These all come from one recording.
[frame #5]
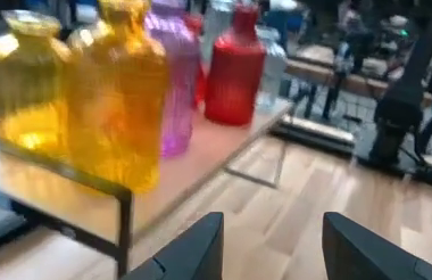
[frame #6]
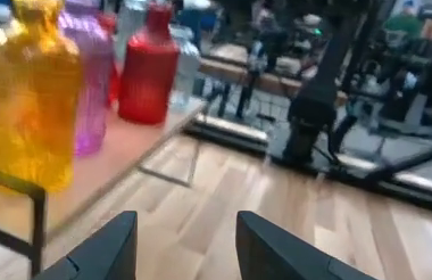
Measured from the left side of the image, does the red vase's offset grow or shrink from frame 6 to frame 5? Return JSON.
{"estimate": "grow"}
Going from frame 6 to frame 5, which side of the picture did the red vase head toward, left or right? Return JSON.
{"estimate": "right"}
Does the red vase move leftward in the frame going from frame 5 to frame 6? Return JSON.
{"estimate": "yes"}
